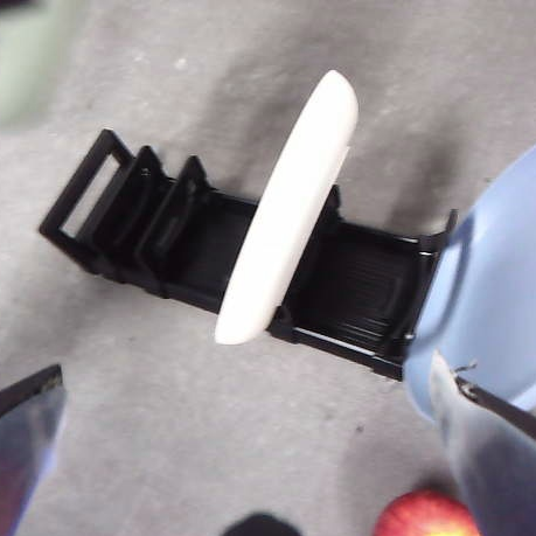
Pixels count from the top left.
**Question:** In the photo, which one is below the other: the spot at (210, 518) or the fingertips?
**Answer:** the spot at (210, 518)

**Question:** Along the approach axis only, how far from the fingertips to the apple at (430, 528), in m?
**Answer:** 0.115

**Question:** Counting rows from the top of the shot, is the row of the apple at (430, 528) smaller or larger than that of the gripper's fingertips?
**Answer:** larger

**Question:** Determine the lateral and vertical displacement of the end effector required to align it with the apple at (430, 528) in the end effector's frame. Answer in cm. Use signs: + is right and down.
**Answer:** +10.2, +17.0

